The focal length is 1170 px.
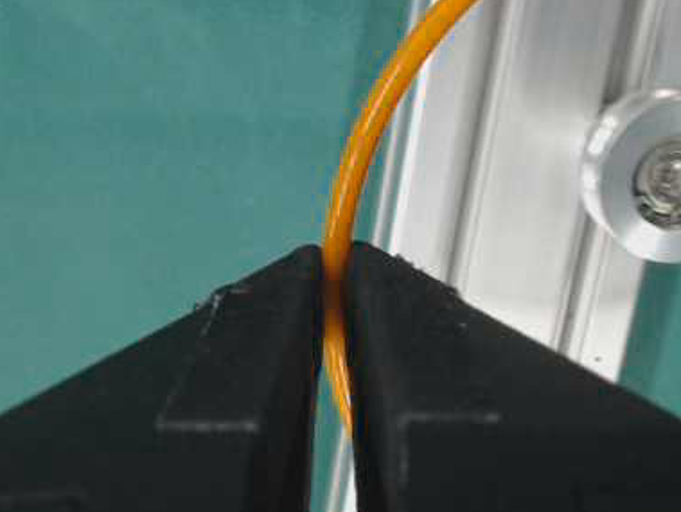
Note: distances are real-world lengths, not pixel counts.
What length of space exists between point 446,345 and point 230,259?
178mm

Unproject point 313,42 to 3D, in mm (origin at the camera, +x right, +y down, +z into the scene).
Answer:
(-6, -49, 265)

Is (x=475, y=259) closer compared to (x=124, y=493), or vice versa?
(x=124, y=493)

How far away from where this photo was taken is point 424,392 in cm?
9.4

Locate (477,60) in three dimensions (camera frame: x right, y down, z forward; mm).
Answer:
(28, -40, 239)

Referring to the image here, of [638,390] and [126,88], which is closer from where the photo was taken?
[126,88]

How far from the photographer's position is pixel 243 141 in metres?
0.271

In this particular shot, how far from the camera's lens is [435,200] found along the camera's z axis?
249 mm

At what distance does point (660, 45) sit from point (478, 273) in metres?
0.061

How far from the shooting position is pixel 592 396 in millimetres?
93

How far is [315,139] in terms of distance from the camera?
10.72 inches

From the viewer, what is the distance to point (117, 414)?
8.8cm

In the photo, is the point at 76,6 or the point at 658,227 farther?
the point at 76,6

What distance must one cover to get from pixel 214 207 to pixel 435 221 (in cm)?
5.6

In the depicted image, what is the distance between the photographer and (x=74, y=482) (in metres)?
0.078

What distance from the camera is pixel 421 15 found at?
0.253 metres

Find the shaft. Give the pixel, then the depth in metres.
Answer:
(672, 176), 0.214 metres

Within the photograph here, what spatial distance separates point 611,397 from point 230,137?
0.188m
